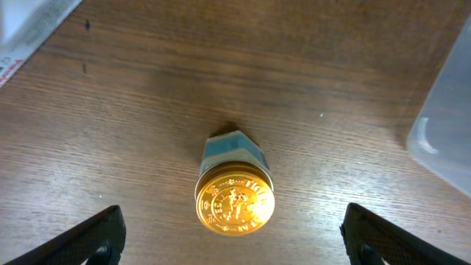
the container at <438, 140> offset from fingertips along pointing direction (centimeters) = 7.8
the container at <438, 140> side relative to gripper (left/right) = right
